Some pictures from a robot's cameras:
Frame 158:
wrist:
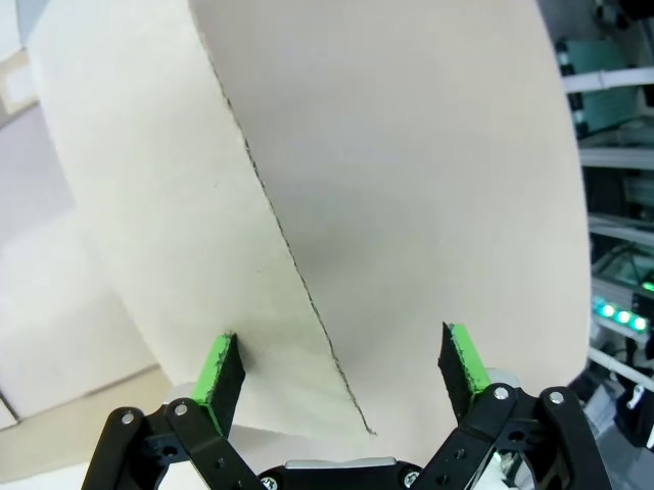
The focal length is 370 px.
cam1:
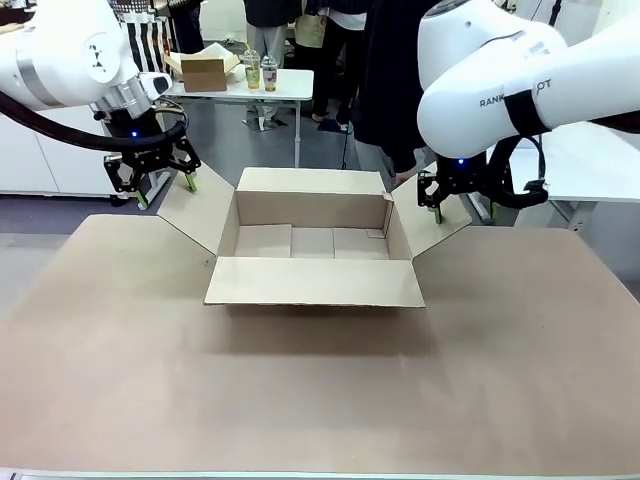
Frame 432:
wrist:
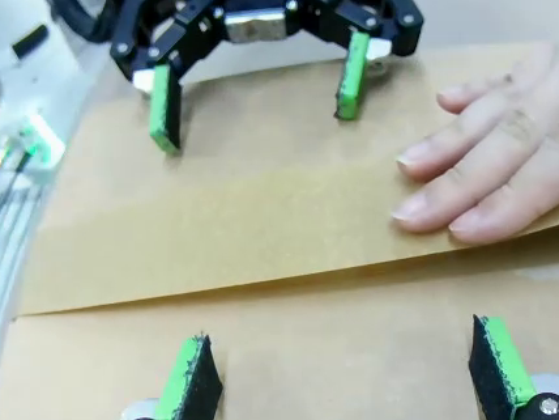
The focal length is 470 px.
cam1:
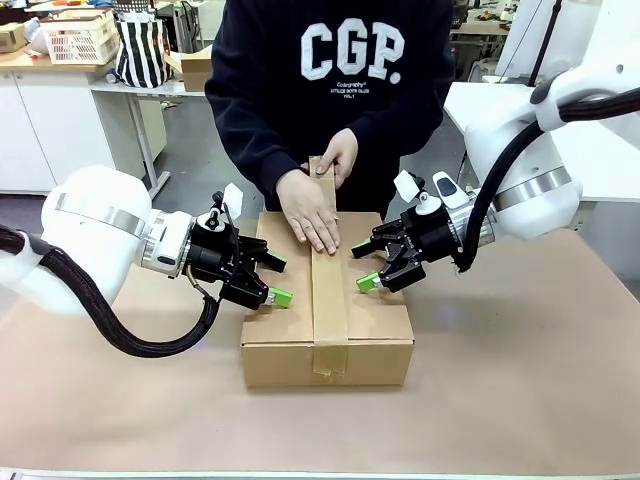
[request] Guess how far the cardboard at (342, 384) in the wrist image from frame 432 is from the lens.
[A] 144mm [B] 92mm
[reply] [A]
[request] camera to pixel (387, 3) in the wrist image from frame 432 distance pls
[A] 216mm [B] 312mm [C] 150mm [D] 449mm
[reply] [A]
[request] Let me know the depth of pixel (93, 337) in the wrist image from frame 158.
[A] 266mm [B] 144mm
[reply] [A]
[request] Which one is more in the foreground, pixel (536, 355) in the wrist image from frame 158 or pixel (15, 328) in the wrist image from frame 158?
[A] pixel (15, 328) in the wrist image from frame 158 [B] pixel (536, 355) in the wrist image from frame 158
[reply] [A]
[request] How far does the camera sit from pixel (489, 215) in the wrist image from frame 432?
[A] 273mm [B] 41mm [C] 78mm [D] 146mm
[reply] [D]
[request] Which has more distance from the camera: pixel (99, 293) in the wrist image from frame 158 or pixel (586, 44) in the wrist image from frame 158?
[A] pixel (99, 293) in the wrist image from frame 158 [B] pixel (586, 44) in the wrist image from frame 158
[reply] [B]
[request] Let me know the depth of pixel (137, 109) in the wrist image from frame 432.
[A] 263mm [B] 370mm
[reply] [A]
